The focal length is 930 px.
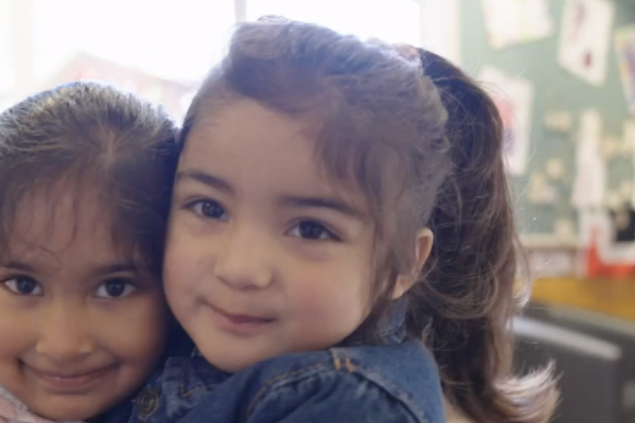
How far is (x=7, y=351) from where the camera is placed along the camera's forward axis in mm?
902

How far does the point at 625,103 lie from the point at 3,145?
17.7 ft

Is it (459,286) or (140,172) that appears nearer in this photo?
(140,172)

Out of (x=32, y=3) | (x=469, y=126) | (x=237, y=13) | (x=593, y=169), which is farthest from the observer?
(x=593, y=169)

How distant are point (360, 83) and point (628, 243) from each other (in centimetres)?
509

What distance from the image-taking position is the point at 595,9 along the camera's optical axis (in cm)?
570

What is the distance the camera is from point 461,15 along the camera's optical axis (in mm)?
5252

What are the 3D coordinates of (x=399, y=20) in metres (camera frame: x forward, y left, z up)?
(5.27, -0.44, 1.04)

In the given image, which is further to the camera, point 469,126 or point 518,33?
point 518,33

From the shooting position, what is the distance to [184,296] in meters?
0.89

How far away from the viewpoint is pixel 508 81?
5.34 m

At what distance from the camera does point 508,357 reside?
1.21 meters

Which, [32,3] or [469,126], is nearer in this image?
[469,126]

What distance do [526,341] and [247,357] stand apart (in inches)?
127

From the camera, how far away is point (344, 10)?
5023 mm

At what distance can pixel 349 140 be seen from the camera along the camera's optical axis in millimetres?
847

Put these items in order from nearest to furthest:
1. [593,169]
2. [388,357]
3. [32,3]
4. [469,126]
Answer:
[388,357] < [469,126] < [32,3] < [593,169]

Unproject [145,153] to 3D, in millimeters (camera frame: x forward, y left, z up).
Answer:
(936, 174, 59)

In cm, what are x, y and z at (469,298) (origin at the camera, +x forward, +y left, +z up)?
(112, -18, -10)

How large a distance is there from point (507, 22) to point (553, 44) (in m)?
0.36

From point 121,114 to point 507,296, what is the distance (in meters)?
0.52

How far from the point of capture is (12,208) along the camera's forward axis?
34.9 inches

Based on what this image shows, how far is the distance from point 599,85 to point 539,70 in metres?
0.53
